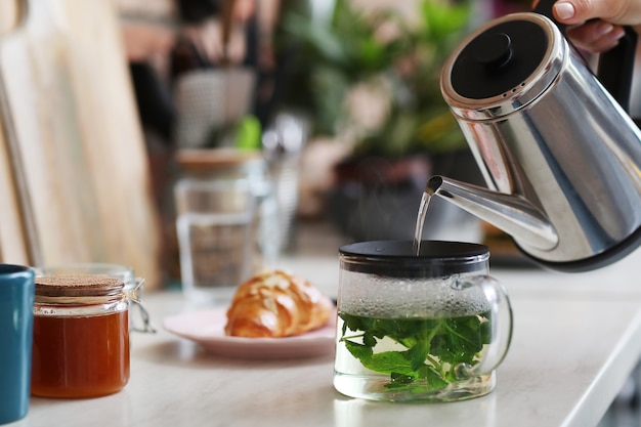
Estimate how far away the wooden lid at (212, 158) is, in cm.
162.8
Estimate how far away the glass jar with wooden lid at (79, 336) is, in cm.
105.7
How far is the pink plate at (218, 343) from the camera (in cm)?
120.7
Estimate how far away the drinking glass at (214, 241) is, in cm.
163.1
